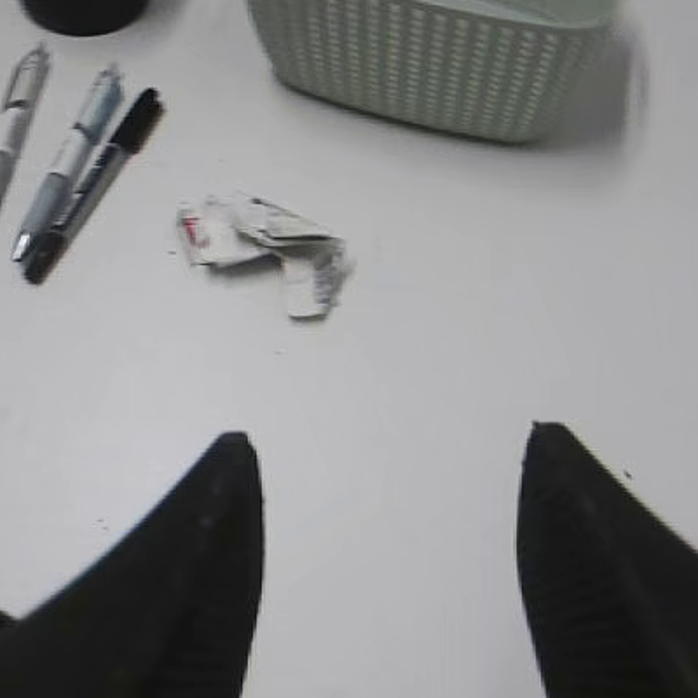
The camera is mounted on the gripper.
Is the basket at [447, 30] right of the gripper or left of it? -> Right
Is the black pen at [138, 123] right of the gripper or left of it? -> Left
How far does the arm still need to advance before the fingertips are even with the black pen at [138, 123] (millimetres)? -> 374 mm
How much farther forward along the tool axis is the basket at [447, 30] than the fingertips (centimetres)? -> 34.0 cm
